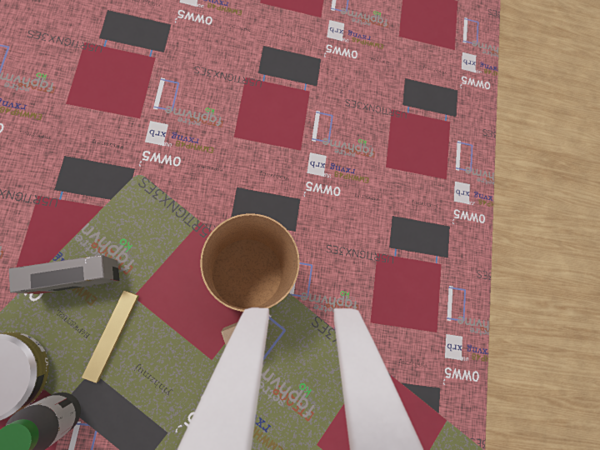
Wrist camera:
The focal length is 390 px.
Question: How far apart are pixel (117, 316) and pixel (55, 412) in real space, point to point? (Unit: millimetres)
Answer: 105

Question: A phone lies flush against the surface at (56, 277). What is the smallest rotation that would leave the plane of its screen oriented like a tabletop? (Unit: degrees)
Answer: 0

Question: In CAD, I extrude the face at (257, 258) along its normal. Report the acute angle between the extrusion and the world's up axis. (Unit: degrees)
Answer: 0

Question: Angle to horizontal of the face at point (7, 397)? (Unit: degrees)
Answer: 0

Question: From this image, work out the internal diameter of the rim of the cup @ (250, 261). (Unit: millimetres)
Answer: 84

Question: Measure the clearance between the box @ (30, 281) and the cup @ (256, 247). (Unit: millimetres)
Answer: 104

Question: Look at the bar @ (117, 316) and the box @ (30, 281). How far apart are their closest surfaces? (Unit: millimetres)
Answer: 14

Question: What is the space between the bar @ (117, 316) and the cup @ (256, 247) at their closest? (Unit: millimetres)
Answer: 84

